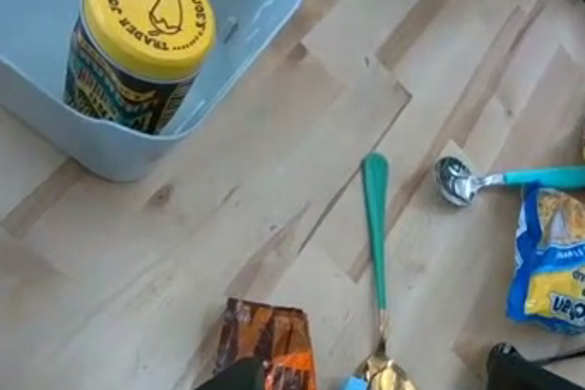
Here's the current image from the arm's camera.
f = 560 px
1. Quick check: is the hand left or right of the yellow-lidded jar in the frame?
right
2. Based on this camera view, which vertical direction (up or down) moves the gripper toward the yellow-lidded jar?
up
